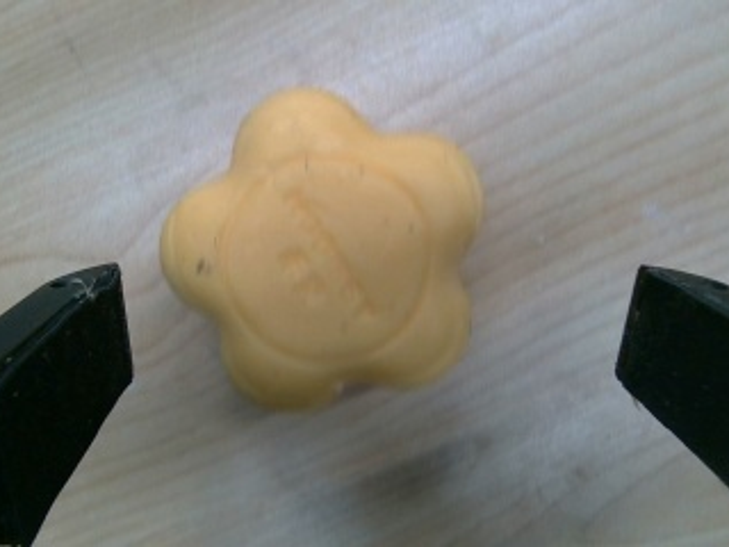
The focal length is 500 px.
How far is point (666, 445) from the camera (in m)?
0.125
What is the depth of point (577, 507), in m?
0.129
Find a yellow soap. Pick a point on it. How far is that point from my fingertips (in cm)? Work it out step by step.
Where the fingertips would meet: at (365, 282), depth: about 11.2 cm
Yellow soap: at (315, 245), depth: about 9.0 cm
Ahead = object depth - fingertip depth = 9.0 - 11.2 = -2.2 cm
Right of the fingertips: about -1.1 cm
Down from the fingertips: about -0.7 cm
Straight-line distance = sqrt(ahead^2 + right^2 + down^2) = sqrt((-2.2)^2 + (-1.1)^2 + (-0.7)^2) = 2.6 cm
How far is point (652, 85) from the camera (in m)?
0.116
